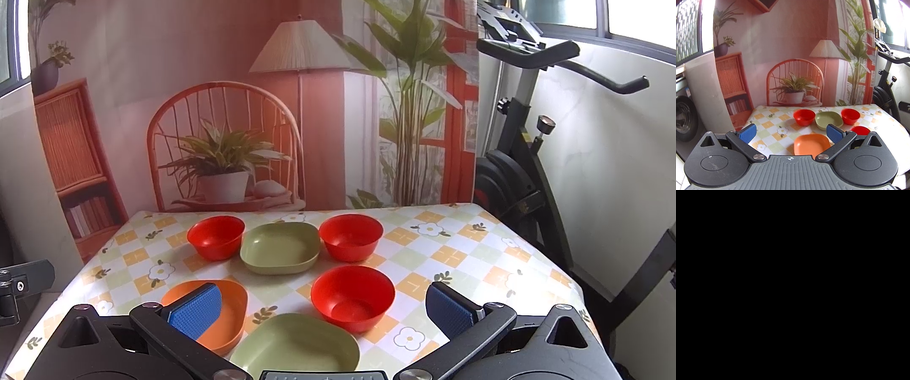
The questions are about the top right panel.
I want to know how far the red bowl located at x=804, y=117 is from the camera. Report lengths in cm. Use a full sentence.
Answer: From the lens, the red bowl located at x=804, y=117 is about 62.7 cm away.
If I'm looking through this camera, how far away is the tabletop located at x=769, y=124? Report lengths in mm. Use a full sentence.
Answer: Relative to the camera, the tabletop located at x=769, y=124 sits at a depth of 601 mm.
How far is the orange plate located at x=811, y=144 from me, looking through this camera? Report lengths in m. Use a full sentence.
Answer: The orange plate located at x=811, y=144 has a depth from the camera of 0.438 m.
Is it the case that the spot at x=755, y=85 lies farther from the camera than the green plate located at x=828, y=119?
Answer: yes
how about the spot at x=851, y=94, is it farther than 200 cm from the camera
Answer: no
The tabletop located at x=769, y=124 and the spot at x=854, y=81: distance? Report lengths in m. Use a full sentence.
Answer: The spot at x=854, y=81 lies at a distance from the tabletop located at x=769, y=124 of about 0.732 m.
